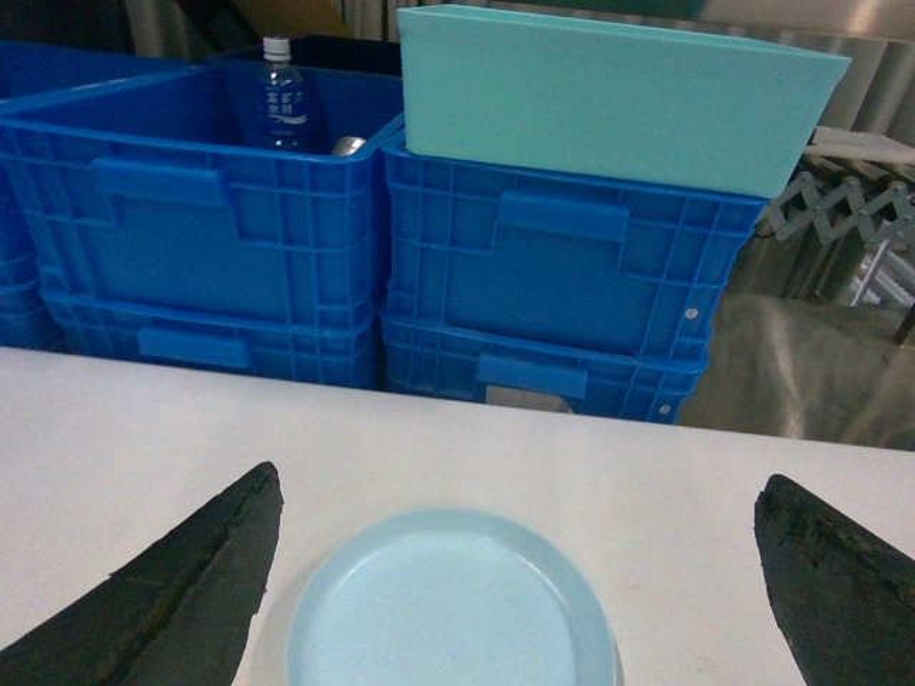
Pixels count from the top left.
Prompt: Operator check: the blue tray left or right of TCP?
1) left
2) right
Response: 1) left

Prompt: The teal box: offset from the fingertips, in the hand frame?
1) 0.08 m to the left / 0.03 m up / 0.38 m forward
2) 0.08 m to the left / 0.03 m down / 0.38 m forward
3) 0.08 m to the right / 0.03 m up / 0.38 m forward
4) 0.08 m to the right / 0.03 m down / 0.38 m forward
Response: 3) 0.08 m to the right / 0.03 m up / 0.38 m forward

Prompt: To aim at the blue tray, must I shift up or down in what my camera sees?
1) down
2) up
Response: 1) down

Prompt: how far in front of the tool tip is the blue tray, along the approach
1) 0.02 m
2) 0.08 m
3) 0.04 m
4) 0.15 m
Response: 4) 0.15 m

